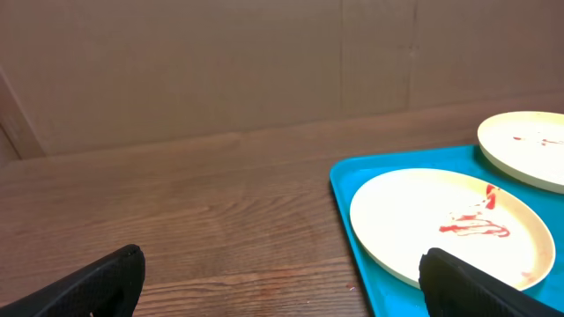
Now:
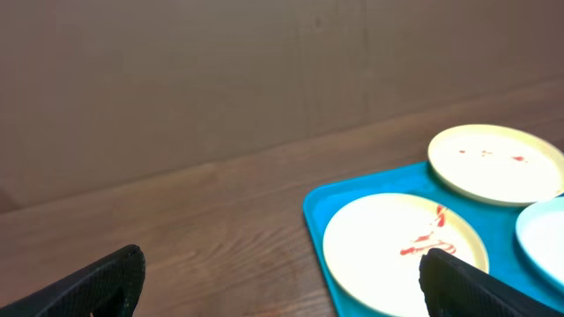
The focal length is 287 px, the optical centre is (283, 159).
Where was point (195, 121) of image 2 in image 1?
[224, 85]
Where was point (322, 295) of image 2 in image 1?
[344, 262]
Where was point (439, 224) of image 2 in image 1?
[488, 206]
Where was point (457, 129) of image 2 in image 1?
[513, 114]
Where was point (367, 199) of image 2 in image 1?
[401, 173]
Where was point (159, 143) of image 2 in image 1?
[185, 105]
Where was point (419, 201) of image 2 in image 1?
[463, 179]
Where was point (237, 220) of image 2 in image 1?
[256, 183]
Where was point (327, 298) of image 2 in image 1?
[351, 266]
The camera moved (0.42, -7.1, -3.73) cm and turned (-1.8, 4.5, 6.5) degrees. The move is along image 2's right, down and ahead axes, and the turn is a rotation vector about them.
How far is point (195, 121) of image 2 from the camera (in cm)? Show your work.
Same point in image 1: (224, 85)
Lens distortion: small
With the camera's turn undone = (224, 85) rotated by (1.8, -4.5, -6.5) degrees = (191, 82)
Parallax in y = 82 − 121 = -39 px
Pixels from centre = 82 − 159 = -77 px
Depth = (focal length × move down − pixels from centre × move ahead) ÷ parallax = (287 × (-7.1) − (-77) × (-3.73)) ÷ (-39) = (-2037.7 − 287.21) ÷ (-39) = -2324.91 ÷ (-39) = 59.6 cm
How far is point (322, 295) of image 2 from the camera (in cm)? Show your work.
Same point in image 1: (344, 262)
Lens distortion: small
With the camera's turn undone = (344, 262) rotated by (1.8, -4.5, -6.5) degrees = (331, 244)
Parallax in y = 244 − 295 = -51 px
Pixels from centre = 244 − 159 = 85 px
Depth = (focal length × move down − pixels from centre × move ahead) ÷ parallax = (287 × (-7.1) − 85 × (-3.73)) ÷ (-51) = (-2037.7 − (-317.05)) ÷ (-51) = -1720.65 ÷ (-51) = 33.7 cm
